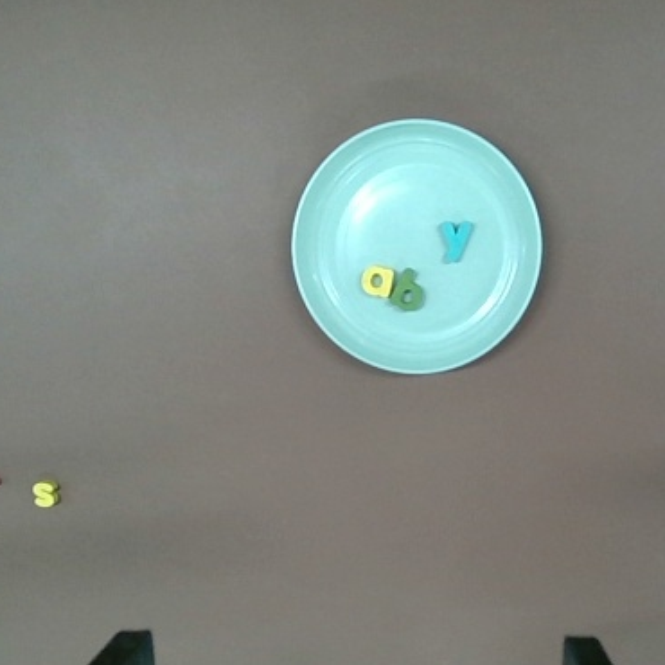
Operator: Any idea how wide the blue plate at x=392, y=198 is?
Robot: I'd estimate 0.198 meters.
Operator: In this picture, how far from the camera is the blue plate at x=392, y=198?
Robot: Looks like 0.561 meters.
